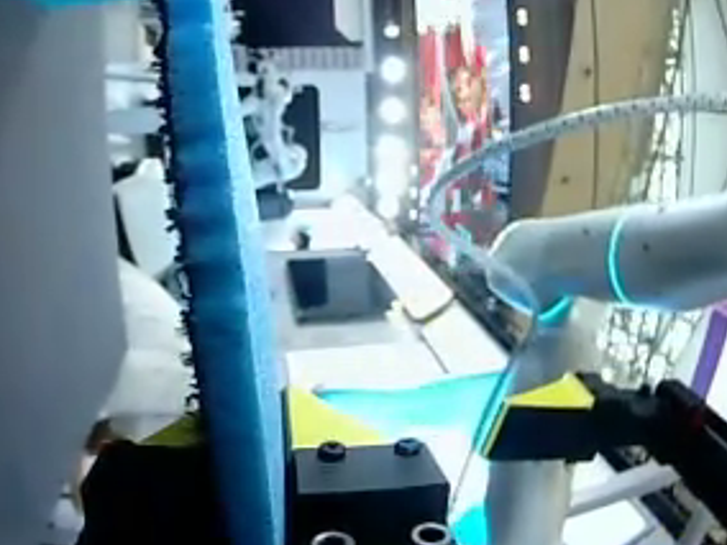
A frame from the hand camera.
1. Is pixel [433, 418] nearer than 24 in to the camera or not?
No
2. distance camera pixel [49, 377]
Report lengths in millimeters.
614 mm
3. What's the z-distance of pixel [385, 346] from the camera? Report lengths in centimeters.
547.9 cm
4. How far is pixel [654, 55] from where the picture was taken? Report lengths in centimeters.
467.7 cm
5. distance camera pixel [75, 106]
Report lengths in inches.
27.9 in
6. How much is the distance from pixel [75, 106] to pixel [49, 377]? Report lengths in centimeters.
41.0 cm
